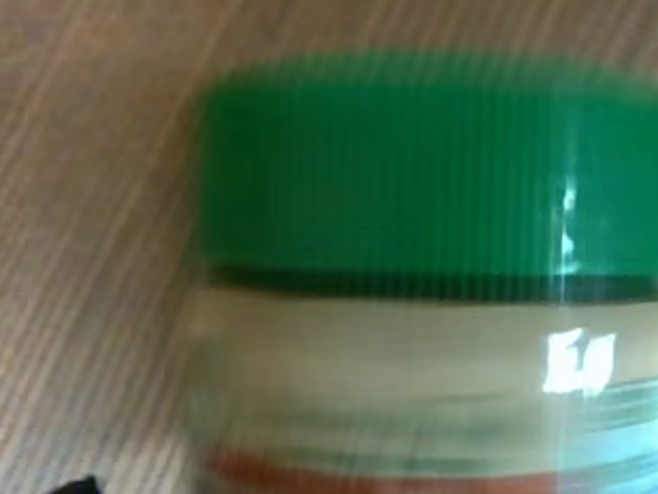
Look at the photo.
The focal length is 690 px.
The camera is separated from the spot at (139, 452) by five inches.
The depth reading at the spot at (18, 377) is five inches.
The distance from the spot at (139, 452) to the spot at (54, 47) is three inches.
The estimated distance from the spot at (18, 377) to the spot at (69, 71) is two inches.
